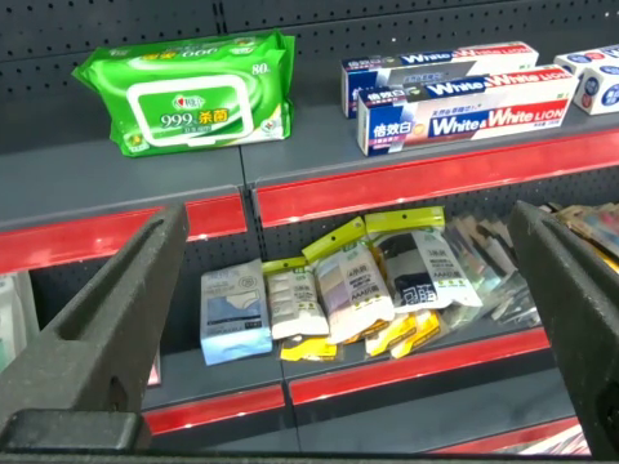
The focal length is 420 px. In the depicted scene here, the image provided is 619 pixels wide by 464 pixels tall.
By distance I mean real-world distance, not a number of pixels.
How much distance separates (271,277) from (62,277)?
391mm

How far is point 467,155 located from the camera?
0.437 meters

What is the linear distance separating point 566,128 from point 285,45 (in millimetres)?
312

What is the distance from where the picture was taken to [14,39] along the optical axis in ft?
1.803

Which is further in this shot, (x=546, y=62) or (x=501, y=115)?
(x=546, y=62)

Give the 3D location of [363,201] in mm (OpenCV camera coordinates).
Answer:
(53, -30, 431)

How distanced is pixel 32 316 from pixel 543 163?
82.6 centimetres

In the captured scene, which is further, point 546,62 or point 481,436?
point 481,436

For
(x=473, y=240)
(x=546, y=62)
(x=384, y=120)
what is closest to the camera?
(x=384, y=120)

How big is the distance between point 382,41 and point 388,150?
0.284 m

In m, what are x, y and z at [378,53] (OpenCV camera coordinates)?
(0.103, -0.269, 0.643)

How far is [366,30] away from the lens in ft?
2.046

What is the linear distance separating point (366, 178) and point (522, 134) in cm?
17.7

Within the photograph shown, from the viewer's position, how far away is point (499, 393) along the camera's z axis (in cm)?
101.3

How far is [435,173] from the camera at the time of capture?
17.18 inches

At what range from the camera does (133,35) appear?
57.7 cm

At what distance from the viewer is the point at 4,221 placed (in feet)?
1.339

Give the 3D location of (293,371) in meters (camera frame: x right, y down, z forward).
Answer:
(-0.029, 0.237, 0.719)

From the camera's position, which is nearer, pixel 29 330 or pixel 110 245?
pixel 110 245

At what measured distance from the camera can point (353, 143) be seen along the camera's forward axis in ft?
1.517

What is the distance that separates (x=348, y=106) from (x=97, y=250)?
312 mm

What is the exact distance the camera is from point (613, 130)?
0.459 meters

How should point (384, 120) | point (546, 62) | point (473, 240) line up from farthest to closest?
1. point (473, 240)
2. point (546, 62)
3. point (384, 120)
